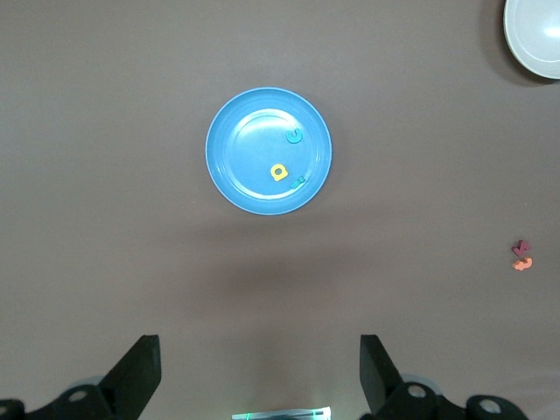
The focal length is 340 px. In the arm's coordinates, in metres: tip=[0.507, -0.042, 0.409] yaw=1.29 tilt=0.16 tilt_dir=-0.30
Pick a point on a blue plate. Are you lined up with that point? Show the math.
Blue plate: at (269, 149)
Where the gripper would land: (277, 190)
Offset right in the picture ≈ -0.011 m
Offset up in the picture ≈ 0.069 m
Picture right, in the arm's axes = (cos(yaw), sin(yaw)) = (cos(1.29), sin(1.29)) = (0.277, 0.961)
Picture up, in the arm's axes = (-sin(yaw), cos(yaw)) = (-0.961, 0.277)
Move = offset right · picture right + offset up · picture up = -0.011 · (0.277, 0.961) + 0.069 · (-0.961, 0.277) = (-0.069, 0.009) m
New position = tip + move = (0.507, -0.042) + (-0.069, 0.009) = (0.438, -0.033) m
Distance to move = √((-0.069)² + 0.009²) = 0.070 m
Lined up (within 0.02 m)? 0.070 ≥ 0.02, so no
